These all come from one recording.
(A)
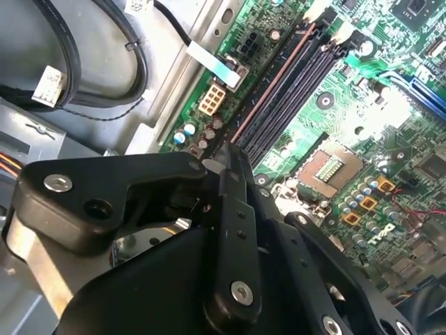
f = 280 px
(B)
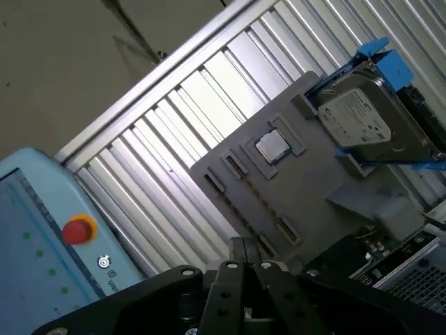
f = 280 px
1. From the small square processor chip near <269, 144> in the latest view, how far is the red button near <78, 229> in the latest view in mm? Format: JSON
{"result_mm": 249}
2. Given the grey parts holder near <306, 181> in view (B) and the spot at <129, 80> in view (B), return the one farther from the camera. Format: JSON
{"result": "spot at <129, 80> in view (B)"}
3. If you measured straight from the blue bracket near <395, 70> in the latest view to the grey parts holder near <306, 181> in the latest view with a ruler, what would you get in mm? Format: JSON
{"result_mm": 181}
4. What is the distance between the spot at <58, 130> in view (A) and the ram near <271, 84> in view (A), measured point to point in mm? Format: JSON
{"result_mm": 125}
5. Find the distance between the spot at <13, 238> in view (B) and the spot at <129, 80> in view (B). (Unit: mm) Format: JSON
{"result_mm": 890}
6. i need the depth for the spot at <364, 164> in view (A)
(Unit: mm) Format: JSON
{"result_mm": 208}
